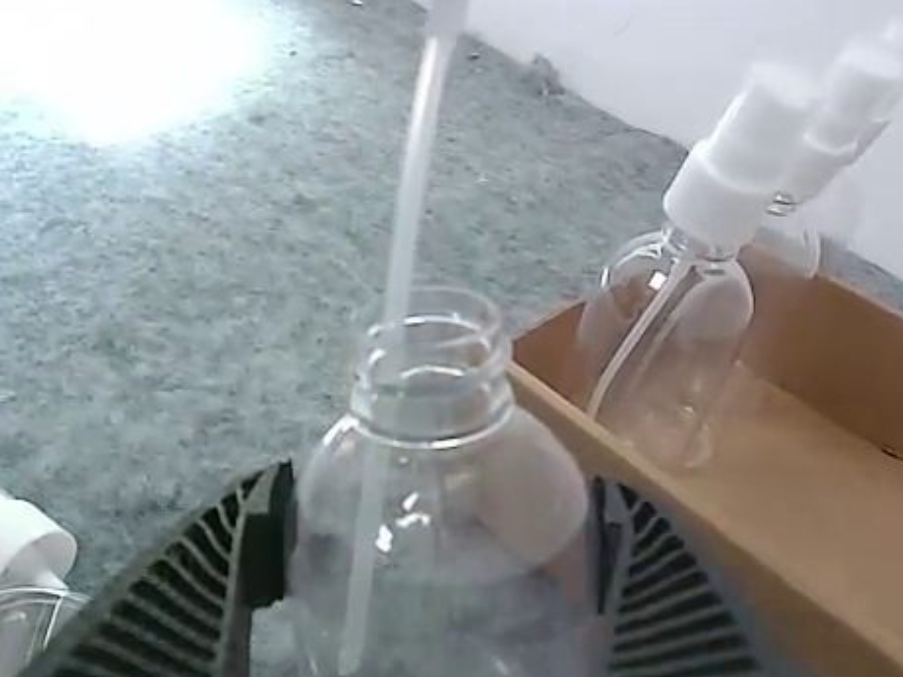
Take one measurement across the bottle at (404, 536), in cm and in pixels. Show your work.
Physical size ≈ 4.2 cm
Opposite edges: (298, 536), (591, 536)
Size in pixels = 591 - 298 = 293 px
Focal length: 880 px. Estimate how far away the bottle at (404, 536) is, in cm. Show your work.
Distance = focal length * physical size / size in pixels = 880 * 4.2 / 293 = 12.6 cm
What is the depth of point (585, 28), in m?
0.610
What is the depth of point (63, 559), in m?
0.239
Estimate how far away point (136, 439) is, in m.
0.287
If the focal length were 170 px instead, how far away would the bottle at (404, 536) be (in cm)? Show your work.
Distance = focal length * physical size / size in pixels = 170 * 4.2 / 293 = 2.4 cm
